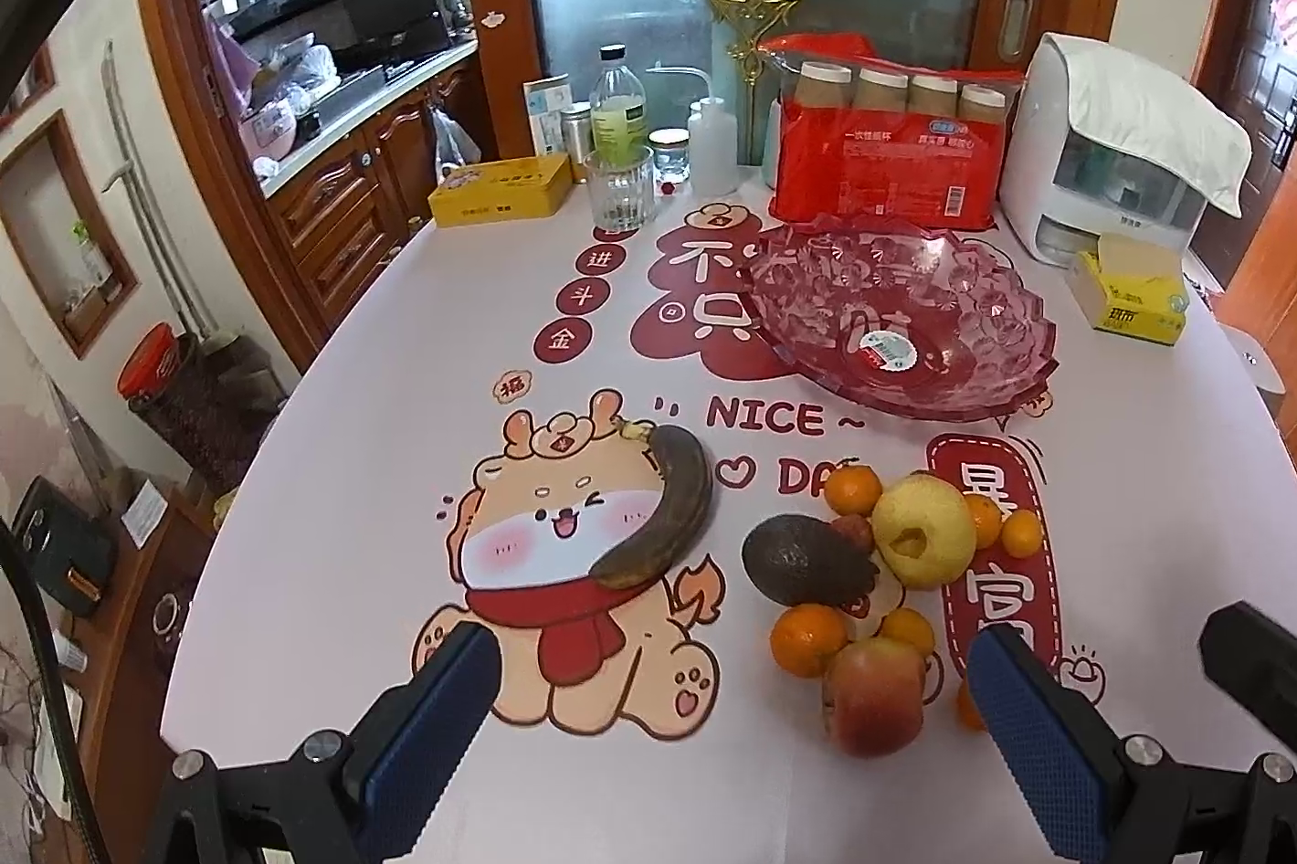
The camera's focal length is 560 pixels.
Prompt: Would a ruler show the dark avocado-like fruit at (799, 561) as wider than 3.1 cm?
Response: yes

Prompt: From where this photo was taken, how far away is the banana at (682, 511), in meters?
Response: 0.362 m from the camera.

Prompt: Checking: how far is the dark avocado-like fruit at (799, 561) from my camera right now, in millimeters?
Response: 321 mm from the camera.

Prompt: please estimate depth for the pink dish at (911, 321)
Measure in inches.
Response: I'd say 20.2 in.

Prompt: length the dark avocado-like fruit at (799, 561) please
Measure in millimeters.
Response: Maybe 81 mm.

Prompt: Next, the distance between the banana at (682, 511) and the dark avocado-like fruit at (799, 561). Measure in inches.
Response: Best guess: 3.4 in.

